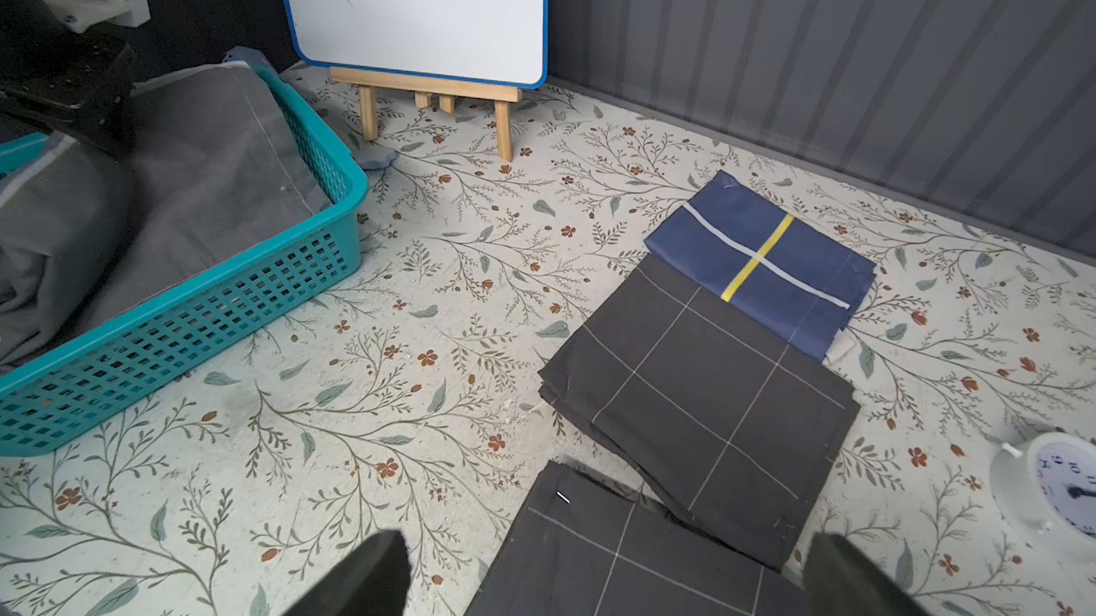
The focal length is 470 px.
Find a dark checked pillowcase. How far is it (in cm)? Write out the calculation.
Pixel: (671, 377)
Edges: (580, 327), (820, 488)
Size in pixels = sqrt((820 - 580)**2 + (488 - 327)**2) = 289 px
True size ~ 23.8 cm
Depth = focal length * true size / size in pixels = 470 * 23.8 / 289 = 38.7 cm
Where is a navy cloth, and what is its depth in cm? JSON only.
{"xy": [795, 313], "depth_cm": 46.0}
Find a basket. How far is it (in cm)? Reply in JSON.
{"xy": [86, 380], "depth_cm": 34.6}
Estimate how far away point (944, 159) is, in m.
0.579
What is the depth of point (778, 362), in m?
0.428
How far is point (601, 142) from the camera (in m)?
0.629
